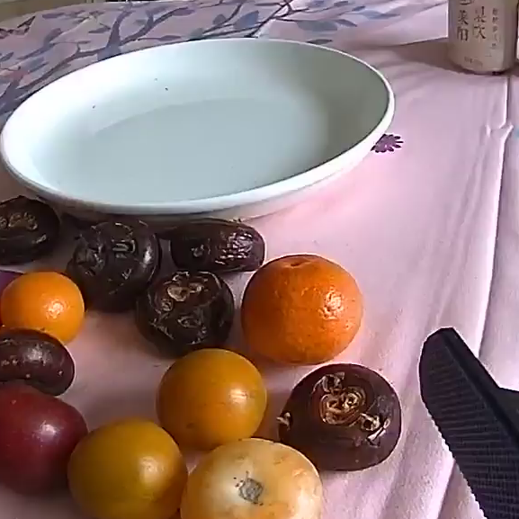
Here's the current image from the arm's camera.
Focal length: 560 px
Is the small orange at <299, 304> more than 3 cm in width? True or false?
true
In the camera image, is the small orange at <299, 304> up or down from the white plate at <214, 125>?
down
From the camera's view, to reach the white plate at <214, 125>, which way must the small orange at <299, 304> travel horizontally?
left
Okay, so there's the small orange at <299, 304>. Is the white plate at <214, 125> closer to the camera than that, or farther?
farther
